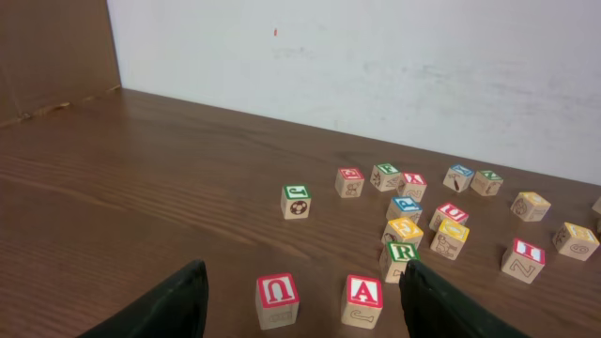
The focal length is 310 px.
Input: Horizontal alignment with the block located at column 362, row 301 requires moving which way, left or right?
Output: right
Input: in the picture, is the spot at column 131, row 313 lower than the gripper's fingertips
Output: yes
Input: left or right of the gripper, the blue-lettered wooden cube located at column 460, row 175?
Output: right
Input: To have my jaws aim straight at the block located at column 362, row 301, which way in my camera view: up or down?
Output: down
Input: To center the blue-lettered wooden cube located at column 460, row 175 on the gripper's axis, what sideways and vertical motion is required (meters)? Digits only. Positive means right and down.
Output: (0.244, 0.143)
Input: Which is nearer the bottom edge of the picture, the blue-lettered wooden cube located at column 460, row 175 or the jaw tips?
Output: the jaw tips
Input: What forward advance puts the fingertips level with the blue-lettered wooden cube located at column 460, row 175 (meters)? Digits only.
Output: 0.348
